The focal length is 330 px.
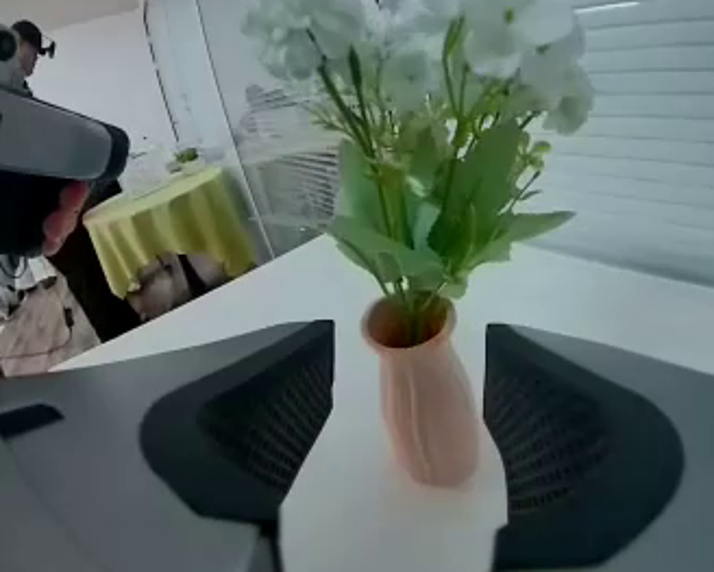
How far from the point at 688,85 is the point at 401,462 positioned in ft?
1.24

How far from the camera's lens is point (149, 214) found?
4.532 ft

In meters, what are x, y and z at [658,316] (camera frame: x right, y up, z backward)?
(0.270, -0.050, -0.240)

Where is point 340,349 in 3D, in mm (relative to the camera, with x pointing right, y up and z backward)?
(-17, -65, -354)

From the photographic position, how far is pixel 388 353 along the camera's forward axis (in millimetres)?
163

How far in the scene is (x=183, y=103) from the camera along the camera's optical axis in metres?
2.05

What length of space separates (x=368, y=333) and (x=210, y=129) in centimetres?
188.4

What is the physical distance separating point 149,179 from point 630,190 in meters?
1.96

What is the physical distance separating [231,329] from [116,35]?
4174 millimetres

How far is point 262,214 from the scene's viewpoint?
4.847 feet

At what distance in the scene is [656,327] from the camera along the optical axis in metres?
0.23

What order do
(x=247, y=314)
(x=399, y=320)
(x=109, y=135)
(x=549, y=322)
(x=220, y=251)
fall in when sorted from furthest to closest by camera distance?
1. (x=220, y=251)
2. (x=247, y=314)
3. (x=549, y=322)
4. (x=399, y=320)
5. (x=109, y=135)

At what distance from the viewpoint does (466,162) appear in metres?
0.12

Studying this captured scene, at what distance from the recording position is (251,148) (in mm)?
1173

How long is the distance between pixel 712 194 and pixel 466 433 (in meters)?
0.30

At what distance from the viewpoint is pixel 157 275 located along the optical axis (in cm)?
245.2

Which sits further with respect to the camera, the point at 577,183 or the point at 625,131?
the point at 577,183

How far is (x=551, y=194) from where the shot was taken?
1.122 ft

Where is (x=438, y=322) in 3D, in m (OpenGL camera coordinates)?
(0.040, -0.020, -0.167)

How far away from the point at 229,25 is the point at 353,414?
1132 millimetres

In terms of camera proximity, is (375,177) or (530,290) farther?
(530,290)

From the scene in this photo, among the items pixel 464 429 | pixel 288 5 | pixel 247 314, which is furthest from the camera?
pixel 247 314

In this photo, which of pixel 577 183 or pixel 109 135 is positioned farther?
pixel 577 183
